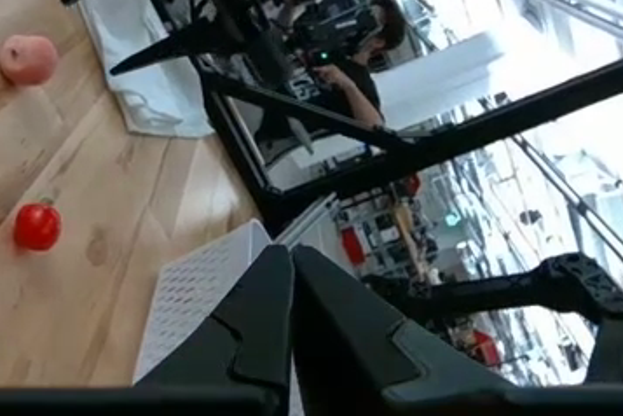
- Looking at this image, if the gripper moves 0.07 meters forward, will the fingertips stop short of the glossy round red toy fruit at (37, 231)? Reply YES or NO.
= YES.
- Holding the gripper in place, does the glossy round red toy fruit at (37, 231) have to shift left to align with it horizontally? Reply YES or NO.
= NO.
